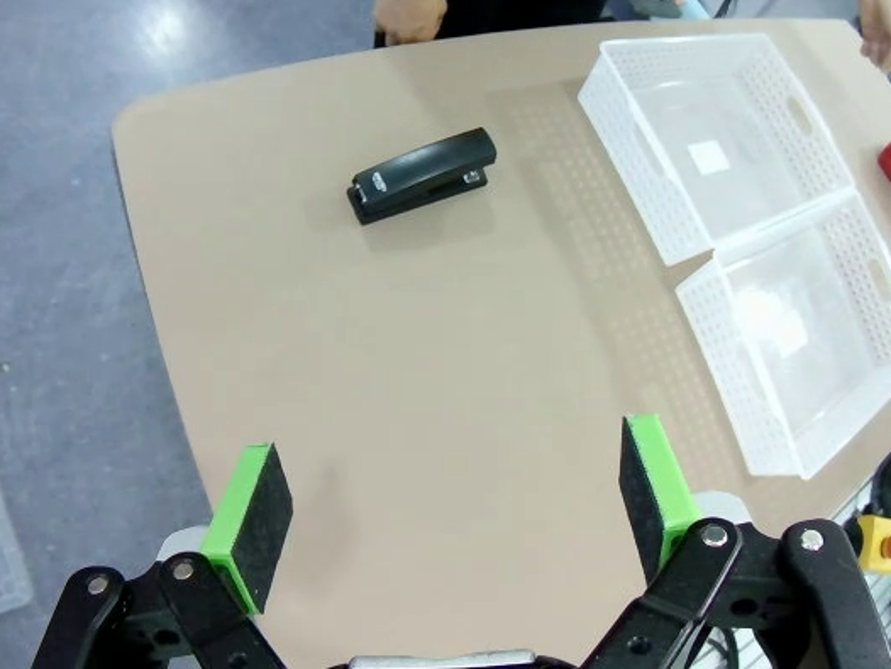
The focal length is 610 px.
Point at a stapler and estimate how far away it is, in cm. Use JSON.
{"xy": [420, 175], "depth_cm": 45.8}
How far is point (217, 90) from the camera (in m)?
0.500
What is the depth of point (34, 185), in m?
1.340
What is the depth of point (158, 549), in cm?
112.4
